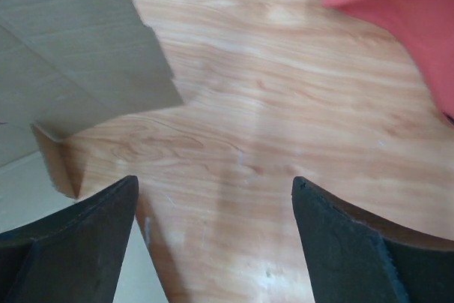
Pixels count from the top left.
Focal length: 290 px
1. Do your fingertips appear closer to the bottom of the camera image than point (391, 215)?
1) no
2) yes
1
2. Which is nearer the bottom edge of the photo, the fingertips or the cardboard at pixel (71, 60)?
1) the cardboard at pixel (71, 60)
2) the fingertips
2
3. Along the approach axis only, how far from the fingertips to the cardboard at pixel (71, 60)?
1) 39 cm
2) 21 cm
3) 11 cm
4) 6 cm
4
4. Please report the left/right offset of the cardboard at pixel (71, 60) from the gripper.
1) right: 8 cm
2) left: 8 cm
2
